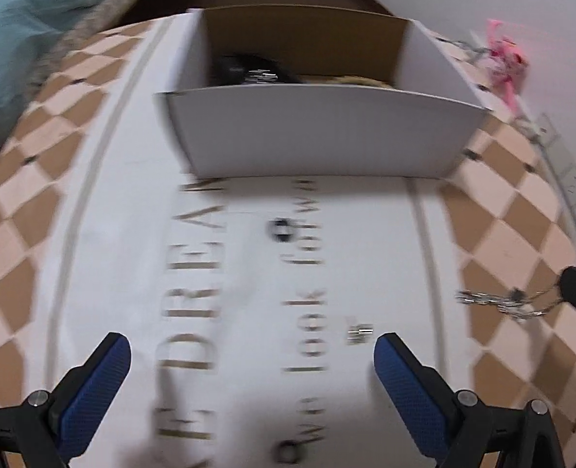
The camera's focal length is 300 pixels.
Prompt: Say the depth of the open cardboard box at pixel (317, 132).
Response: about 6.0 inches

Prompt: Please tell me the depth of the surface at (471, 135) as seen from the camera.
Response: about 6.1 inches

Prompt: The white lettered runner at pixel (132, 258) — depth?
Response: about 6.1 inches

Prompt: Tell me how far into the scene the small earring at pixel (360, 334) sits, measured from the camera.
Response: about 5.8 inches

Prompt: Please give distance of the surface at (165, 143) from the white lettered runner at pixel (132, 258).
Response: about 3.6 inches

